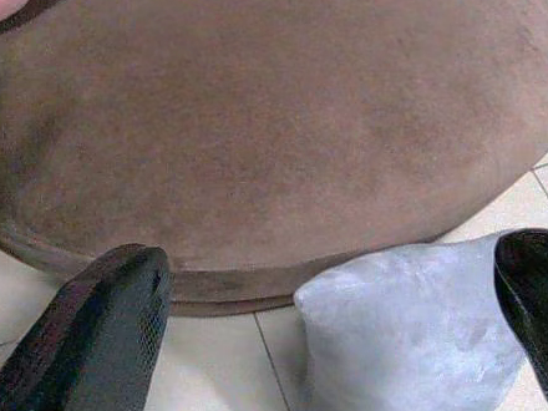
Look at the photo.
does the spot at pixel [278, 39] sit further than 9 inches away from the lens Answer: yes
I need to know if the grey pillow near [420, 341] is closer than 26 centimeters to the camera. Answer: no
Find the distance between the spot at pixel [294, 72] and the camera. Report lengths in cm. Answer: 45.6 centimeters.
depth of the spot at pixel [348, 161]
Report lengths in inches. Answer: Around 17.5 inches.
